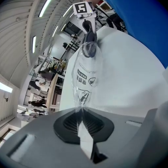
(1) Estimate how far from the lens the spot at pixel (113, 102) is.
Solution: 13.6 cm or so.
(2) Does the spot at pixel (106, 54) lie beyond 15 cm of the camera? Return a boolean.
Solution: True
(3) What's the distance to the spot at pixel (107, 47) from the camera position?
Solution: Around 21.7 cm.
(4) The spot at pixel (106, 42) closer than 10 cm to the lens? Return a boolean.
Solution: False
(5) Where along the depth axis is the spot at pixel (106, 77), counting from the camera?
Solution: Maybe 17.8 cm.
